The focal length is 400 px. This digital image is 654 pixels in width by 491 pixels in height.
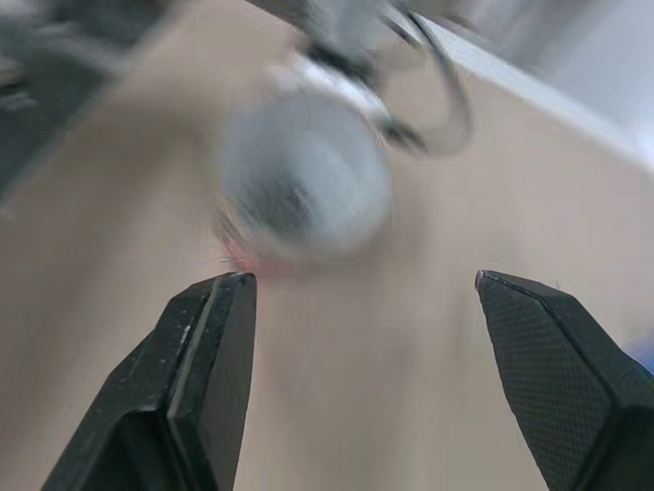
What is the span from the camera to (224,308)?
73 millimetres

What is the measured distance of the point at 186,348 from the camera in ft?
0.208

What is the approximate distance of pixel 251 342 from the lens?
95mm

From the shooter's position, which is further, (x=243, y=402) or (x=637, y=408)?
(x=243, y=402)

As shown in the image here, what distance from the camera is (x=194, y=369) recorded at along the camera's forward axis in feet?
0.198

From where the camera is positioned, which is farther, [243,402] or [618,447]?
[243,402]

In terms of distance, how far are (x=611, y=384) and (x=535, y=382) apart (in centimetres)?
1.8

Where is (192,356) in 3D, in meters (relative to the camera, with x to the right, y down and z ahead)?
(-0.021, 0.017, 0.062)

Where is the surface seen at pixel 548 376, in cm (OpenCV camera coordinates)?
(4.0, 2.4, 7.1)

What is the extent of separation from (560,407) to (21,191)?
293 mm

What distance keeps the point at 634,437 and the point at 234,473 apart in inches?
2.52

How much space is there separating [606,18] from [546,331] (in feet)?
3.605

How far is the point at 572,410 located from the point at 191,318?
2.59 inches

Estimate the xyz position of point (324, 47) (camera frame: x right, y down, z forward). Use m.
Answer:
(-0.003, -0.133, 0.266)

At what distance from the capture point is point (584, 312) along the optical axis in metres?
0.073

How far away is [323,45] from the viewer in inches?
10.46

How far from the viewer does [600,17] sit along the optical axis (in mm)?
866

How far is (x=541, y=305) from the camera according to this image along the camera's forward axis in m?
0.074

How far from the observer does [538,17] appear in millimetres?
910
